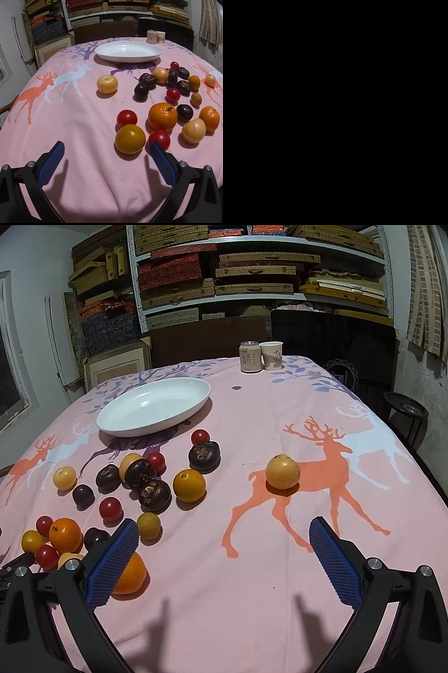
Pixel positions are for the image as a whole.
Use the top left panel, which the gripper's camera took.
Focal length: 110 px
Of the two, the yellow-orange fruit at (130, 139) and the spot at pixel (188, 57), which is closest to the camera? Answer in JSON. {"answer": "yellow-orange fruit at (130, 139)"}
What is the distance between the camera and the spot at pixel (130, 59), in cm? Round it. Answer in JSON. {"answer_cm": 27}
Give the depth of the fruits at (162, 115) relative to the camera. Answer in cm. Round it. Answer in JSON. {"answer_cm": 13}
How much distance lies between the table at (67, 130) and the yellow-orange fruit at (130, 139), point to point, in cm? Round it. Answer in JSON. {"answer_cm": 10}
